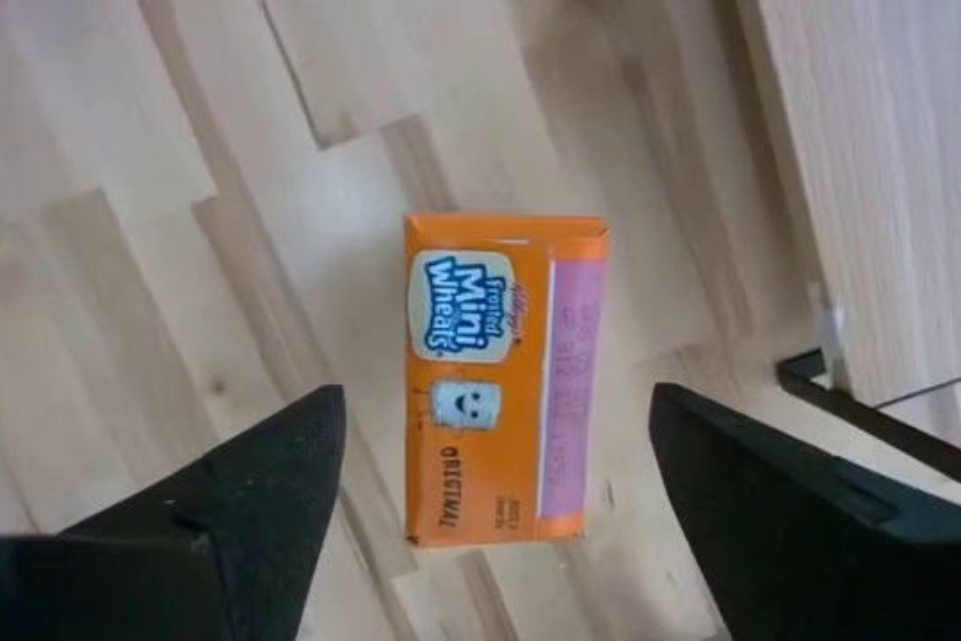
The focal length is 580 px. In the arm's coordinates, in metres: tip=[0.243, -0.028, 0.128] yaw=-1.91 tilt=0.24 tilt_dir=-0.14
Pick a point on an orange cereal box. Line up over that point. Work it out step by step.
Orange cereal box: pixel (506, 381)
Spot straight below the gripper: (513, 403)
Offset right in the image ≈ -0.002 m
Offset up in the image ≈ 0.005 m
Image right, in the arm's axes = (cos(yaw), sin(yaw)) = (cos(-1.91), sin(-1.91)) = (-0.333, -0.943)
Image up, in the arm's axes = (-sin(yaw), cos(yaw)) = (0.943, -0.333)
Move = offset right × image right + offset up × image up = -0.002 × (-0.333, -0.943) + 0.005 × (0.943, -0.333) = (0.005, 0.000) m
Goal = tip + move = (0.243, -0.028) + (0.005, 0.000) = (0.248, -0.028) m
Length of the move = √(0.005² + 0.000²) = 0.005 m
Lined up before moving (within 0.02 m)? 0.005 < 0.02, so yes
